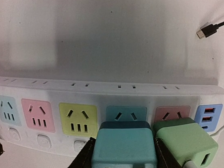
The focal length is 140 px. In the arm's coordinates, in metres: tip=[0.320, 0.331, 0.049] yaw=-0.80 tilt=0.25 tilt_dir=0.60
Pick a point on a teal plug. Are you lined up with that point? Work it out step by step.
Teal plug: at (124, 149)
Where the gripper would land: (121, 113)
Error right in the picture ≈ 0.000 m
Error up in the picture ≈ 0.011 m (measured parallel to the ground, though from here the point appears below the landing spot)
Picture right, in the arm's axes = (cos(yaw), sin(yaw)) = (cos(-0.80), sin(-0.80)) = (0.697, -0.717)
Picture up, in the arm's axes = (-sin(yaw), cos(yaw)) = (0.717, 0.697)
Move = error right × picture right + error up × picture up = 0.000 × (0.697, -0.717) + 0.011 × (0.717, 0.697) = (0.008, 0.008) m
Target = tip + move = (0.320, 0.331) + (0.008, 0.008) = (0.328, 0.339) m
Length of the move = √(0.008² + 0.008²) = 0.011 m
Lined up (within 0.02 m)? 0.011 < 0.02, so yes
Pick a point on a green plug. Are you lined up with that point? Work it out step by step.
Green plug: at (185, 140)
Where the gripper would land: (121, 113)
Error right in the picture ≈ 0.043 m
Error up in the picture ≈ 0.007 m (measured parallel to the ground, though from here the point appears below the landing spot)
Picture right, in the arm's axes = (cos(yaw), sin(yaw)) = (cos(-0.80), sin(-0.80)) = (0.697, -0.717)
Picture up, in the arm's axes = (-sin(yaw), cos(yaw)) = (0.717, 0.697)
Move = error right × picture right + error up × picture up = 0.043 × (0.697, -0.717) + 0.007 × (0.717, 0.697) = (0.035, -0.026) m
Target = tip + move = (0.320, 0.331) + (0.035, -0.026) = (0.355, 0.305) m
Length of the move = √(0.035² + (-0.026)²) = 0.044 m
Lined up (within 0.02 m)? 0.044 ≥ 0.02, so no
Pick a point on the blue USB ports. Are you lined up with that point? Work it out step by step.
Blue USB ports: at (207, 114)
Where the gripper would land: (121, 113)
Error right in the picture ≈ 0.085 m
Error up in the picture ≈ 0.005 m
Picture right, in the arm's axes = (cos(yaw), sin(yaw)) = (cos(-0.80), sin(-0.80)) = (0.697, -0.717)
Picture up, in the arm's axes = (-sin(yaw), cos(yaw)) = (0.717, 0.697)
Move = error right × picture right + error up × picture up = 0.085 × (0.697, -0.717) + 0.005 × (0.717, 0.697) = (0.063, -0.057) m
Target = tip + move = (0.320, 0.331) + (0.063, -0.057) = (0.383, 0.274) m
Length of the move = √(0.063² + (-0.057)²) = 0.085 m
Lined up (within 0.02 m)? 0.085 ≥ 0.02, so no
